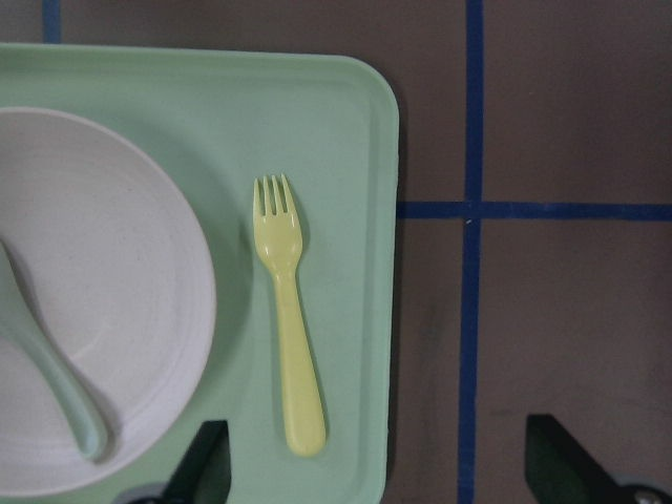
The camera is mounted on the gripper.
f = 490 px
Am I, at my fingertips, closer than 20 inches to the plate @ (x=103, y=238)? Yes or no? yes
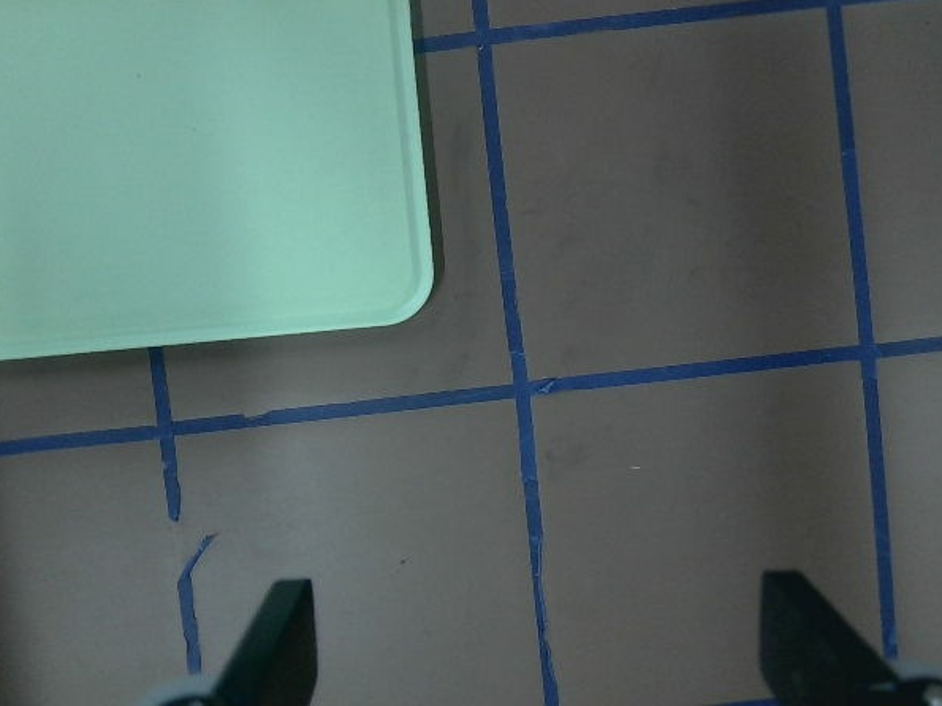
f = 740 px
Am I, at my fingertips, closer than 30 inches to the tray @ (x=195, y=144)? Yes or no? yes
